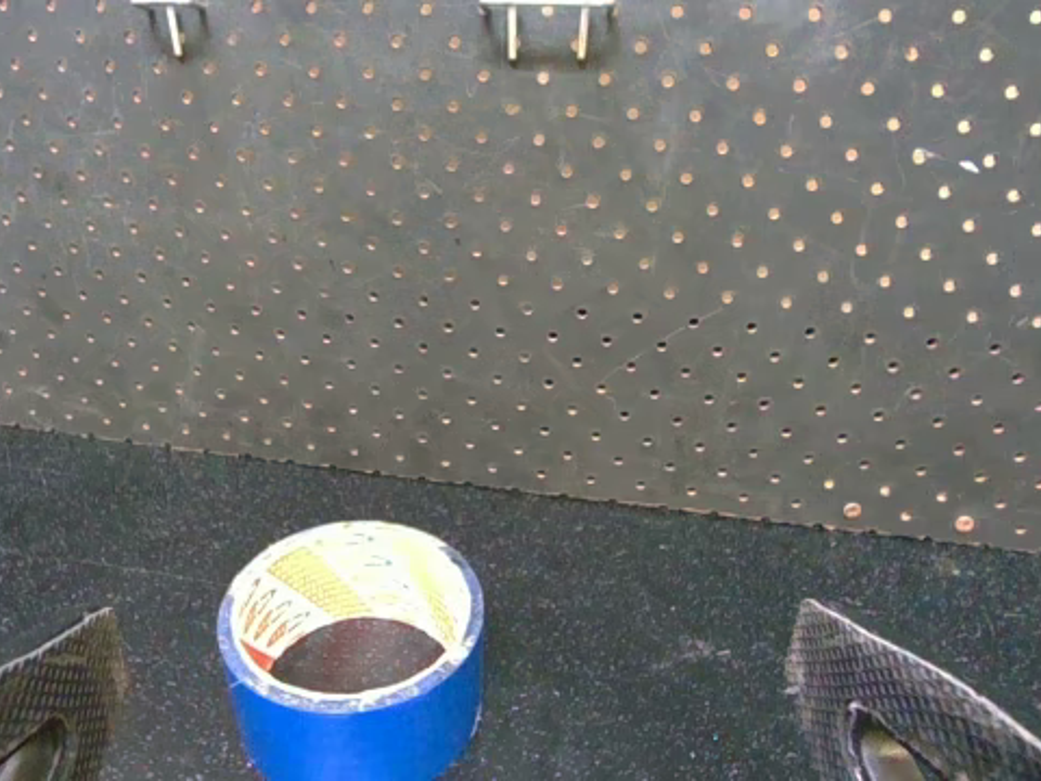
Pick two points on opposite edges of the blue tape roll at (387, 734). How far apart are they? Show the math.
Physical size ≈ 8.6 cm
Opposite edges: (222, 650), (480, 650)
Size in pixels = 480 - 222 = 258 px
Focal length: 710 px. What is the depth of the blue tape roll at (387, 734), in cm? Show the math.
Depth = focal length * physical size / size in pixels = 710 * 8.6 / 258 = 23.7 cm
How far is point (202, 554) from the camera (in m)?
0.34
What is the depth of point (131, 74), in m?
0.34
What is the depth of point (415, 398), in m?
0.38
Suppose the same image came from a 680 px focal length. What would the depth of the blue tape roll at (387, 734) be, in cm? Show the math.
Depth = focal length * physical size / size in pixels = 680 * 8.6 / 258 = 22.7 cm
